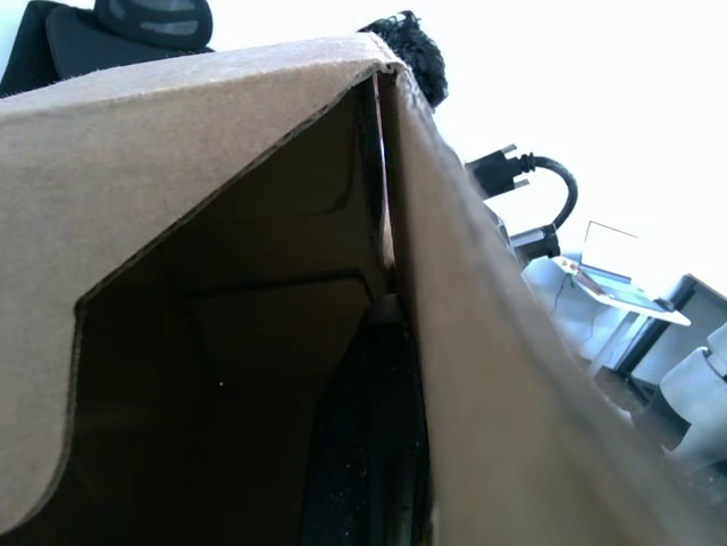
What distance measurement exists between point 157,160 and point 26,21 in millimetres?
1052

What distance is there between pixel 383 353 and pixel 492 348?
2.3 cm

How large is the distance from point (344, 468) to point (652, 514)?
0.036 meters

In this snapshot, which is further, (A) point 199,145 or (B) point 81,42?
(B) point 81,42

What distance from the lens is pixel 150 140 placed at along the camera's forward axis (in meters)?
0.051

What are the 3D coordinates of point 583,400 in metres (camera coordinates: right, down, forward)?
(0.018, 0.011, 0.037)

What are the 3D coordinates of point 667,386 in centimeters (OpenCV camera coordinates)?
(24.9, 9.5, 36.3)

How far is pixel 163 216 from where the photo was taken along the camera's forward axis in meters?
0.050

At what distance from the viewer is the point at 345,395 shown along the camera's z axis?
66 millimetres

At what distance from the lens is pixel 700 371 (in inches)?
13.65

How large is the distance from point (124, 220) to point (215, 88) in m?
0.018

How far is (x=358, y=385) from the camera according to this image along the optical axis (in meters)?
0.067

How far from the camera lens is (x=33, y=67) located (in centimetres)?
82.6

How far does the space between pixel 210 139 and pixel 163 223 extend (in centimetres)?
1.1

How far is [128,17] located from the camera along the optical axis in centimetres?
85.3

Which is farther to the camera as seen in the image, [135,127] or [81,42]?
[81,42]

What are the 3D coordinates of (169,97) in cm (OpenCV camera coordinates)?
(-2.3, -2.0, 5.2)

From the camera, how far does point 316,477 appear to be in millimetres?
60

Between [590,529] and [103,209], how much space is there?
0.058 m

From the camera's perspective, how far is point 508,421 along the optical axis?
0.154 feet

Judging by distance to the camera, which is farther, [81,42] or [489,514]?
[81,42]
